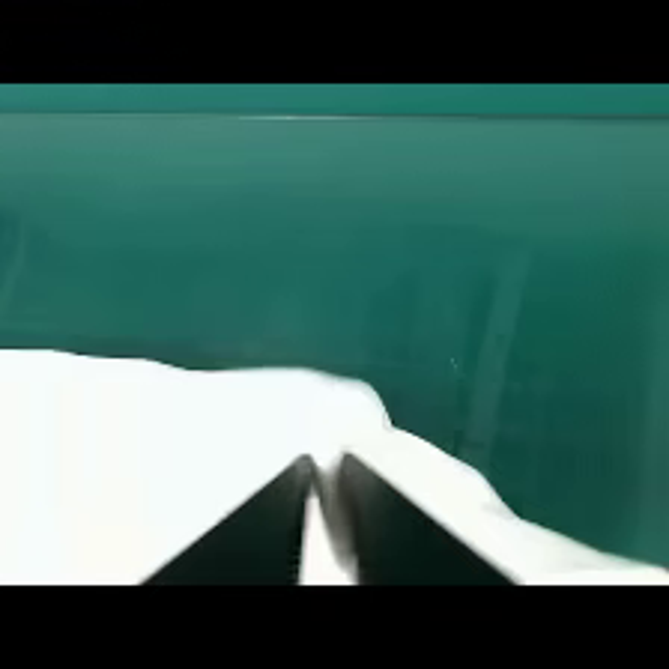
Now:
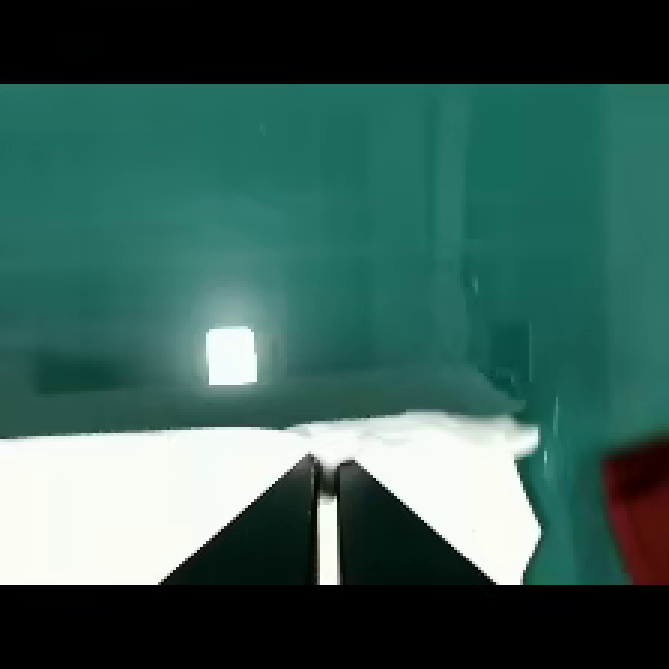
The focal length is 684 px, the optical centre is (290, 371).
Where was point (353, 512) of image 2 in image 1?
on the gripper
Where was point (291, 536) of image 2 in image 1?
on the gripper
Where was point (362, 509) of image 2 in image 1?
on the gripper
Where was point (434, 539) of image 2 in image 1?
on the gripper
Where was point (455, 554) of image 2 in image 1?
on the gripper
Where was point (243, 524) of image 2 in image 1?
on the gripper
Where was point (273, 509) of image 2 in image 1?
on the gripper
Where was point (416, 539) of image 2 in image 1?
on the gripper
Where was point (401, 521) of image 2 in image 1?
on the gripper
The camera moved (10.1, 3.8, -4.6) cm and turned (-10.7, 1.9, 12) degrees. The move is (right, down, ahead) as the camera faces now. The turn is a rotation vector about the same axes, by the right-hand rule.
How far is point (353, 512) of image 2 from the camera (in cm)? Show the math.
Match in image 1: it moves with the camera, so can't triangulate
Depth ≈ 13.1 cm
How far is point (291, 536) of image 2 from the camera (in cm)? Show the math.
Match in image 1: it moves with the camera, so can't triangulate
Depth ≈ 12.1 cm
